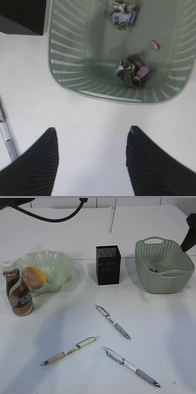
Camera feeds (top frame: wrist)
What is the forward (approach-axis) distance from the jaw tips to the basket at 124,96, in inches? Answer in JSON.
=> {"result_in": 4.1}
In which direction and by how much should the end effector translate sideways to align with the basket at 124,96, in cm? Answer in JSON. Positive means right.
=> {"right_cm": 4.1}
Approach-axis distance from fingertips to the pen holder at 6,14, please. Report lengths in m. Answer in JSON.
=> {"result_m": 0.162}
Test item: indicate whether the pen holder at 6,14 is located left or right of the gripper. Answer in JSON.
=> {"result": "left"}
